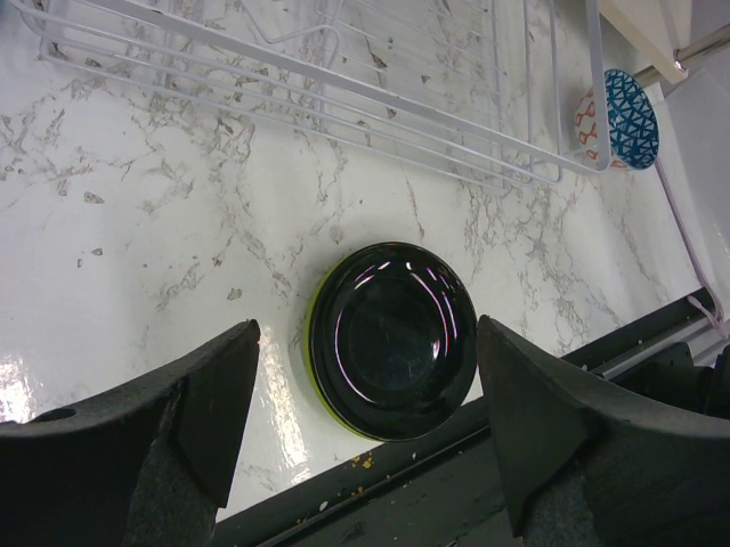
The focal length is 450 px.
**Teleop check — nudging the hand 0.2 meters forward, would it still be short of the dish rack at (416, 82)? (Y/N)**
Y

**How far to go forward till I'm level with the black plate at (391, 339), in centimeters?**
about 10.6 centimeters

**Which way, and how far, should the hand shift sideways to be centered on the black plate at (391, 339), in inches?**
0.7 inches to the right

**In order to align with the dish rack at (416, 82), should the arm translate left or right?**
right

